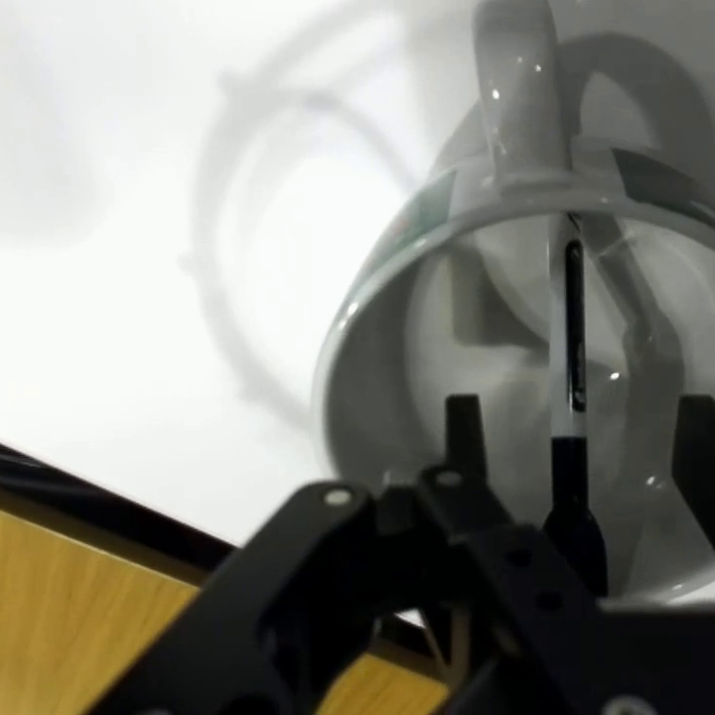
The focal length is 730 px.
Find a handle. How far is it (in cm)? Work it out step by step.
Location: (514, 31)
Endpoints: (480, 95), (559, 86)
Apparent span = sqrt((559 - 480)^2 + (95 - 86)^2) = 80 px
Actual span ≈ 1.7 cm
Distance from the camera = focal length * actual span / apparent span = 730 * 1.7 / 80 = 15.5 cm
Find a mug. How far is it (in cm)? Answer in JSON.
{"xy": [700, 329], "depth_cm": 22.3}
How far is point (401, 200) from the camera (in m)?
0.236
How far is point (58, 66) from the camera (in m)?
0.219
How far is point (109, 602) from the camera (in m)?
0.326
